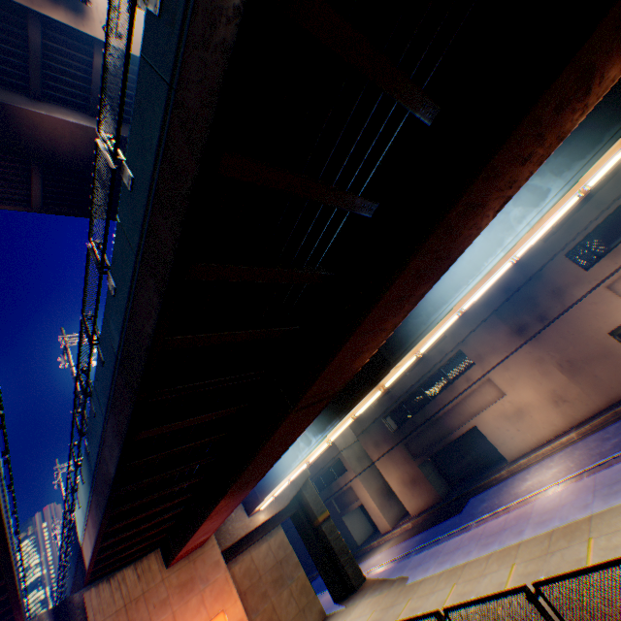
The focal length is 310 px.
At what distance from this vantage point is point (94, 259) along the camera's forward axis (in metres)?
7.20

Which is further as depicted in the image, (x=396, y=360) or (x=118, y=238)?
(x=396, y=360)

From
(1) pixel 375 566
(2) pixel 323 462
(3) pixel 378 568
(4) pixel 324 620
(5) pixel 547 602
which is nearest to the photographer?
(5) pixel 547 602

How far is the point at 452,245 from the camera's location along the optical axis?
6.27 metres

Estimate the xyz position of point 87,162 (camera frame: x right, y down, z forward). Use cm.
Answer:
(-1054, -700, 1470)

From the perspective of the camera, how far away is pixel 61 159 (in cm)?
1407

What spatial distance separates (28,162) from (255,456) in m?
17.3

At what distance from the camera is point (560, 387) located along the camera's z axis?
21422 mm

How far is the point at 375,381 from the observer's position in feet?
42.3

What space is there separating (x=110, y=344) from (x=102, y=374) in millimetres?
1440

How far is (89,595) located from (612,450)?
26.0 metres

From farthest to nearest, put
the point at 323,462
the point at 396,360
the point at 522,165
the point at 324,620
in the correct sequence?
the point at 323,462 > the point at 324,620 > the point at 396,360 > the point at 522,165

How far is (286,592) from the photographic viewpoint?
2109cm

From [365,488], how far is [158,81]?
3805 cm

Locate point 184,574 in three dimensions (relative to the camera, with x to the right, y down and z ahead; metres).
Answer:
(-6.93, 14.58, 17.12)

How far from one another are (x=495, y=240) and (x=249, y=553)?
24.8 metres

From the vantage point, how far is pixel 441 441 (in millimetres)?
27719

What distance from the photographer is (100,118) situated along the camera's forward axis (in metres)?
5.91

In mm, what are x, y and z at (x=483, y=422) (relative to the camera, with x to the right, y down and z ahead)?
(13989, 9052, 25078)

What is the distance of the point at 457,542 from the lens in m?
16.6

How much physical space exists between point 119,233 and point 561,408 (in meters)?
27.4

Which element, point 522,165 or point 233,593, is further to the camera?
point 233,593

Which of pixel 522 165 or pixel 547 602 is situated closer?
pixel 522 165
